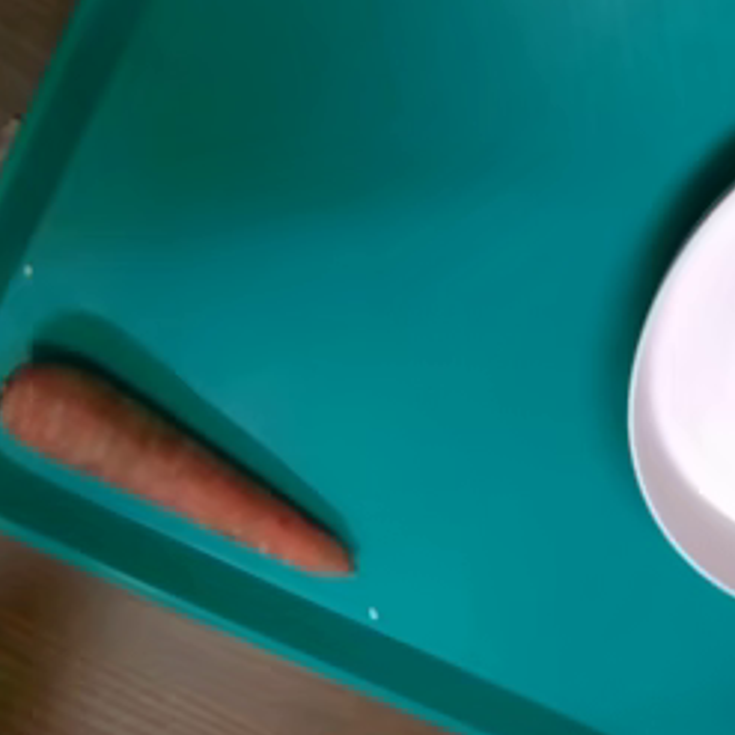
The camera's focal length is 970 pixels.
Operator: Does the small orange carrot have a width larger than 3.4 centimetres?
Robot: No
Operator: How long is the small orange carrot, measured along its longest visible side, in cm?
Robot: 12.6
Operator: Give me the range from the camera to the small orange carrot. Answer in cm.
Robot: 28.3
